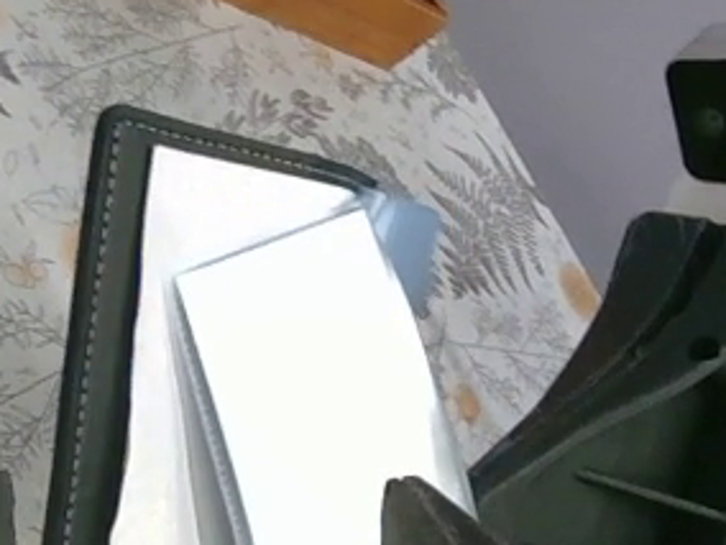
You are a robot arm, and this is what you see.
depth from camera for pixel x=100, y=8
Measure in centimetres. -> It's about 49.4 cm away.
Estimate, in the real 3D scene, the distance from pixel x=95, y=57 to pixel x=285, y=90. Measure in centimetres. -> About 12.1 cm, straight-line.
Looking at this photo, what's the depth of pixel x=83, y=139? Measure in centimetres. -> 45.0 cm from the camera.
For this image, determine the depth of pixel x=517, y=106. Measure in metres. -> Depth: 0.775 m.
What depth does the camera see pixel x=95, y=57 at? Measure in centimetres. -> Pixel x=95, y=57 sits about 47.8 cm away.
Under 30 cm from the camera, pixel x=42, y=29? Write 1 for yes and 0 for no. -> 0
